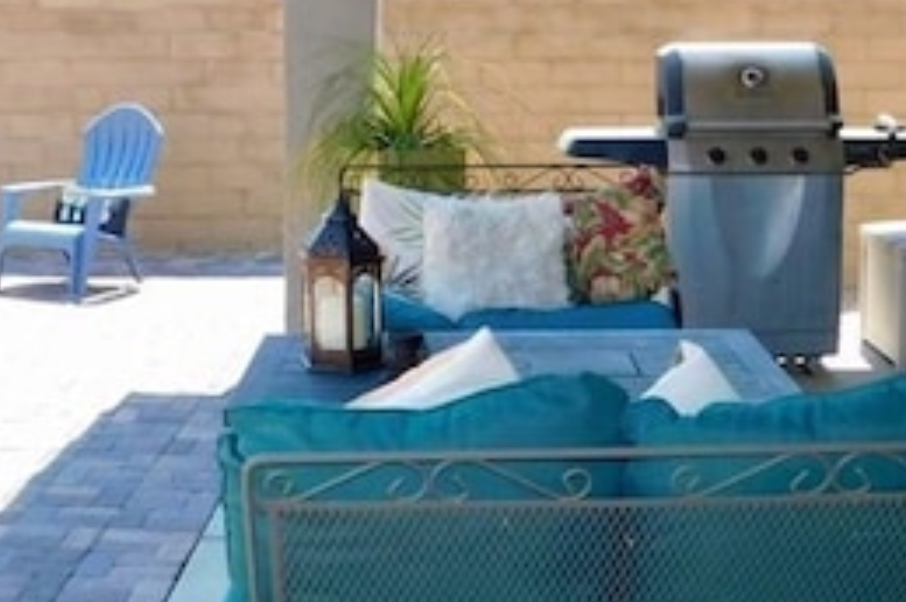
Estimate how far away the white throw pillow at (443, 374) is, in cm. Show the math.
Opposite edges: (349, 408), (492, 328)
Physical size ~ 27.2 cm
Size in pixels = sqrt((492 - 349)**2 + (408 - 328)**2) = 164 px
Focal length ~ 1460 px
Distance = focal length * physical size / size in pixels = 1460 * 27.2 / 164 = 242.1 cm
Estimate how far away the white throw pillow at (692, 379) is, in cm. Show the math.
Opposite edges: (677, 351), (742, 400)
Physical size ~ 12.6 cm
Size in pixels = sqrt((742 - 677)**2 + (400 - 351)**2) = 81 px
Distance = focal length * physical size / size in pixels = 1460 * 12.6 / 81 = 227.1 cm
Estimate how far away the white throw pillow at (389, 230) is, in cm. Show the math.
Opposite edges: (396, 185), (387, 285)
Physical size ~ 31.6 cm
Size in pixels = sqrt((396 - 387)**2 + (285 - 185)**2) = 100 px
Distance = focal length * physical size / size in pixels = 1460 * 31.6 / 100 = 461.4 cm
